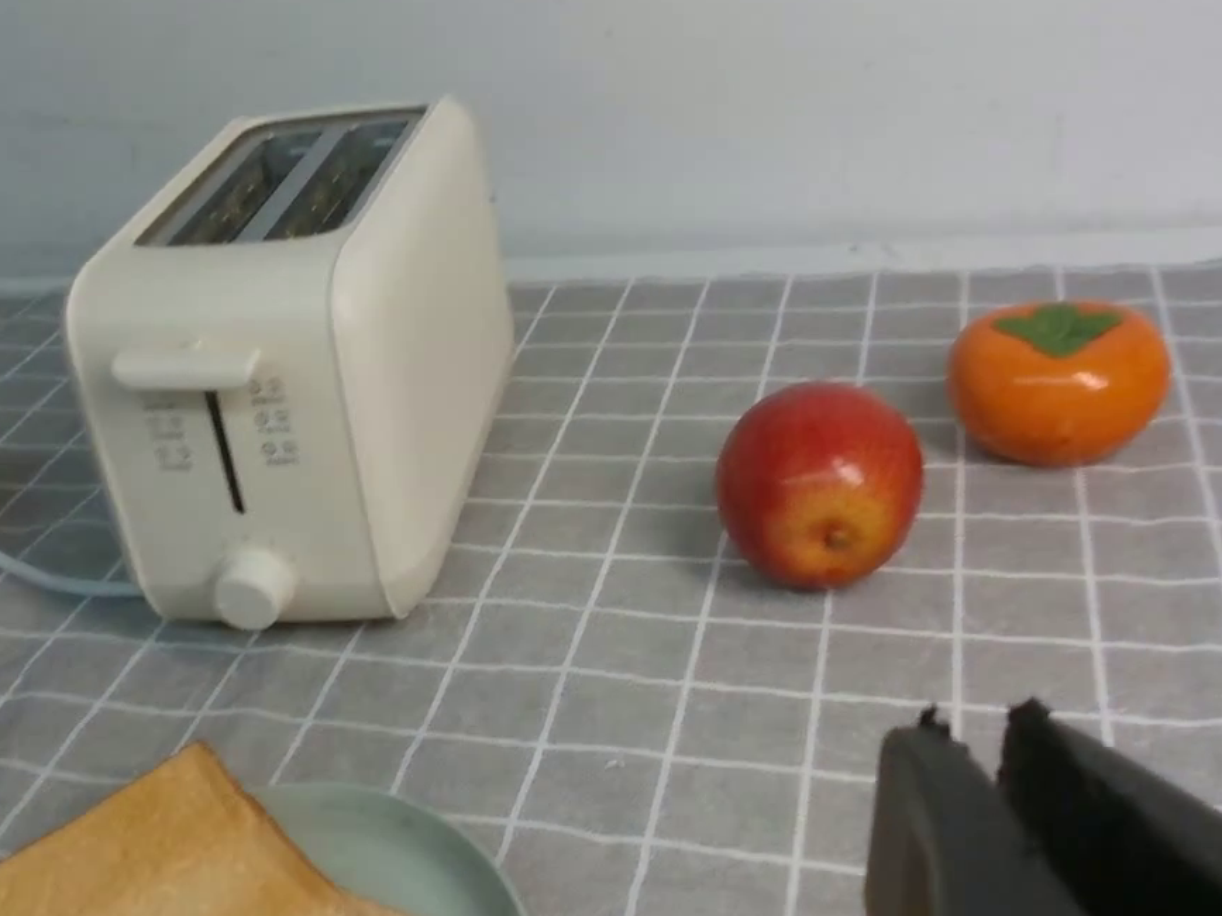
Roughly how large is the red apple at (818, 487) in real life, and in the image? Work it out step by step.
Physical span ≈ 8.2 cm
Opposite edges: (818, 382), (818, 588)
Apparent span = 588 - 382 = 206 px
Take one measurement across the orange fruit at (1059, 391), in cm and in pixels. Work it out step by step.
Physical span ≈ 7.4 cm
Opposite edges: (1059, 302), (1059, 465)
Apparent span = 465 - 302 = 163 px
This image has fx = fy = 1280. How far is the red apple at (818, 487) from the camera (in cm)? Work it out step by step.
Depth = focal length × physical span / apparent span = 1280 × 8.2 / 206 = 51.0 cm
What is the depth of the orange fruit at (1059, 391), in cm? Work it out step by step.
Depth = focal length × physical span / apparent span = 1280 × 7.4 / 163 = 58.1 cm
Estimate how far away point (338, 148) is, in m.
0.589
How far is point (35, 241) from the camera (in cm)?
97.6
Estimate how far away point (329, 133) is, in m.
0.603
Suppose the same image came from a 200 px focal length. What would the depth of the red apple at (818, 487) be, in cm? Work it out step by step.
Depth = focal length × physical span / apparent span = 200 × 8.2 / 206 = 8.0 cm
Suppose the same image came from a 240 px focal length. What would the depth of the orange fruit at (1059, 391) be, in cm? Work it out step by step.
Depth = focal length × physical span / apparent span = 240 × 7.4 / 163 = 10.9 cm
